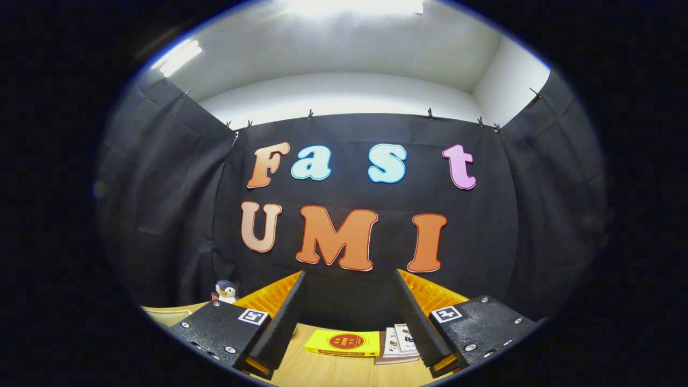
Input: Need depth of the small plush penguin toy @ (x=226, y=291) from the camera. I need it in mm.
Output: About 511 mm
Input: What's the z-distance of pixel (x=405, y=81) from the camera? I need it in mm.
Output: About 1384 mm
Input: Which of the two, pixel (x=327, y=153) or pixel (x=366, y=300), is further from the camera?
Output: Pixel (x=327, y=153)
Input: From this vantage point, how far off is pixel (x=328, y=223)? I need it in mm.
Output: About 793 mm
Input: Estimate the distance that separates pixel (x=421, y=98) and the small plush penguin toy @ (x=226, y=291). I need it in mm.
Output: About 2070 mm
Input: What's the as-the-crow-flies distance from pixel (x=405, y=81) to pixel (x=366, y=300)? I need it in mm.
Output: About 2137 mm
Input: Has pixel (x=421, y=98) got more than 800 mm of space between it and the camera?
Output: Yes
